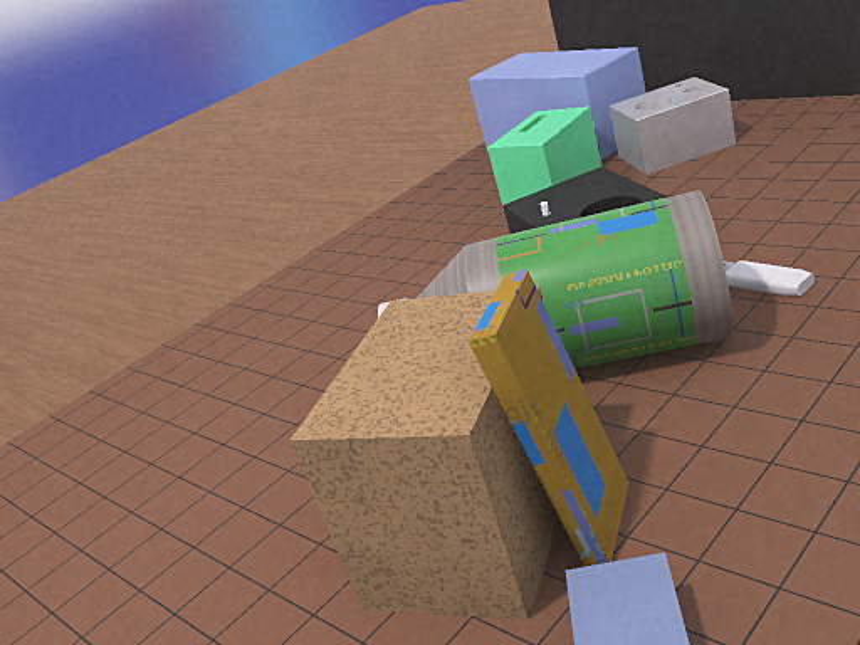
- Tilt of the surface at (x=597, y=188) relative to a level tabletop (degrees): 0°
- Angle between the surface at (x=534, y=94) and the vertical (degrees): 0°
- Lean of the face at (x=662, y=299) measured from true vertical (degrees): 9°
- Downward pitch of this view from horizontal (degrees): 26°
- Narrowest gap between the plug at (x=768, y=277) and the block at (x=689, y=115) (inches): 6.2 in
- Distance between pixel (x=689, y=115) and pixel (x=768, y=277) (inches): 7.8 in
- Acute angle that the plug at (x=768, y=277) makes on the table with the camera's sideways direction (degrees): 49°
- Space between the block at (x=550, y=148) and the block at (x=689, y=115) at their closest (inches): 0.7 in
